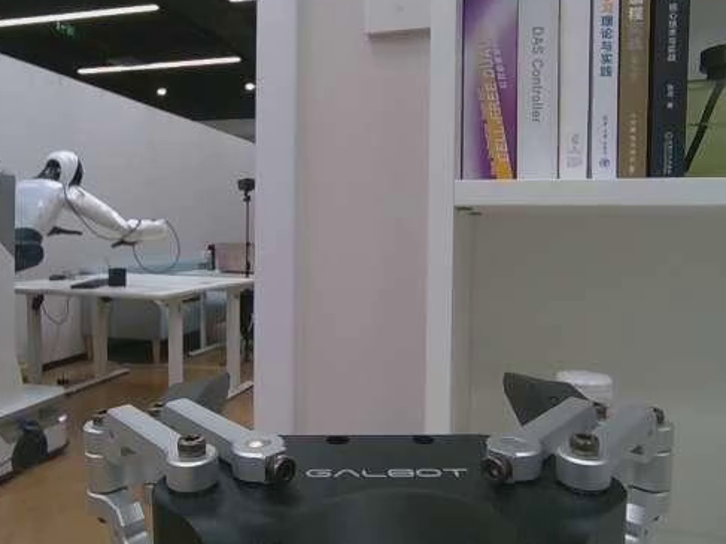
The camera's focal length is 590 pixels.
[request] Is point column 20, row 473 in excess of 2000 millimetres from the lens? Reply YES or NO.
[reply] YES
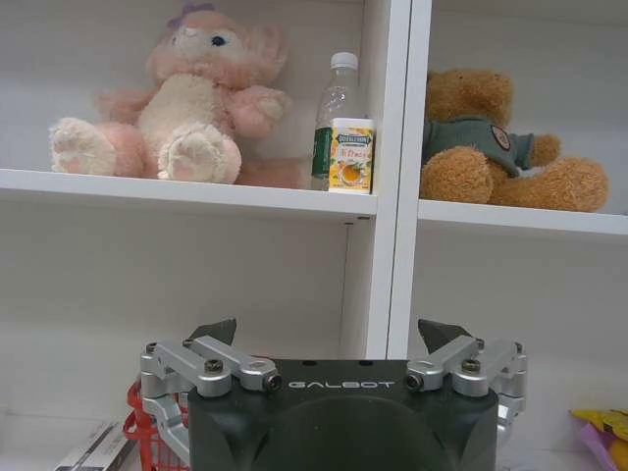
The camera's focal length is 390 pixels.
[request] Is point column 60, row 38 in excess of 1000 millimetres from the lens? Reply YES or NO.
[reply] NO
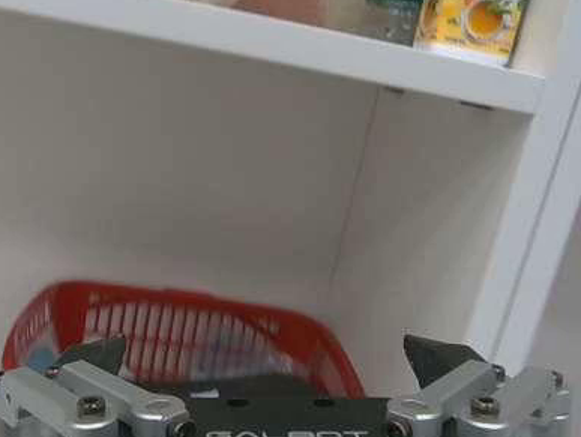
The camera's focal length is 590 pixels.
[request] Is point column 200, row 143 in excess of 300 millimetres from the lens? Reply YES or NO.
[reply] YES
